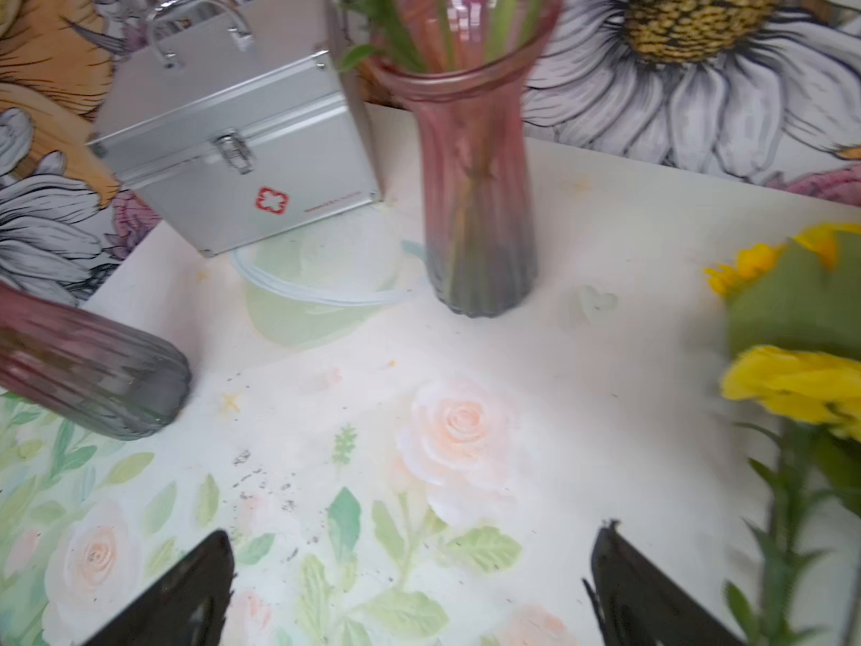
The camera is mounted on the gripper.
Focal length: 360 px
Q1. need to line the fingers up with the ruffled bloom @ <823, 395>, which way, left or right?
A1. Right for the ruffled bloom @ <823, 395>.

Q2. how far is the sunflower @ <683, 84> off the gripper centerline, left or right, in centimetres?
A2. 24.1 centimetres to the right to line up with the sunflower @ <683, 84>.

Q3. Determine the vertical component, in the gripper camera image, of the metal case @ <231, 128>'s offset from the gripper's pointing line. Answer in centimetres.
A3. Should be 10.0 centimetres up.

Q4. Is the gripper going to be short of the ruffled bloom @ <823, 395> even after moving 20 centimetres in the direction it points?
A4. Nope

Q5. in my own camera frame should I move up or down so I'm pointing straight at the sunflower @ <683, 84>
A5. Move the hand up.

Q6. The metal case @ <231, 128> - right of the hand or not?
A6. Nope

Q7. What forward advance puts the fingertips level with the metal case @ <231, 128>, in centimetres?
A7. 33.3 centimetres or so.

Q8. Ignoring left-right and up-down, how far ahead of the fingers along the gripper's axis is the sunflower @ <683, 84>, in centimetres?
A8. The sunflower @ <683, 84>: 32.2 centimetres.

